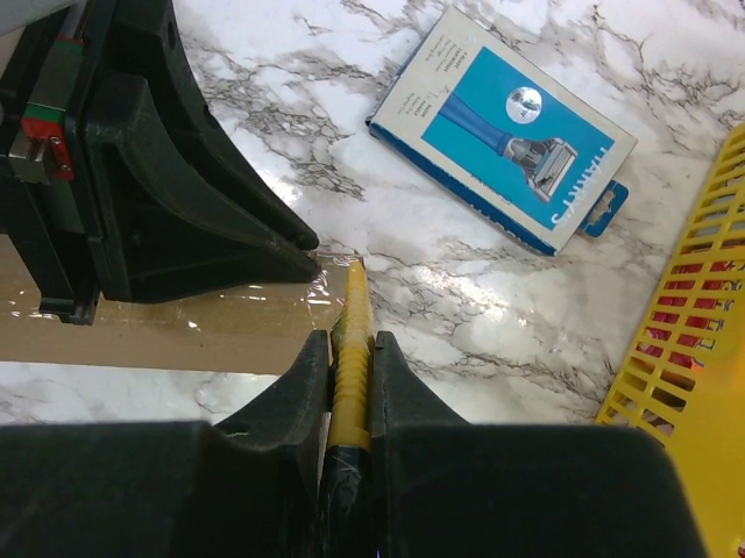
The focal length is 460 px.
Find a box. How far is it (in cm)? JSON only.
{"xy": [469, 111], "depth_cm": 37.0}
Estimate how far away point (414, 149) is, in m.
0.368
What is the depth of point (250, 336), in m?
0.219
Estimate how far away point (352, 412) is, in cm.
10.3
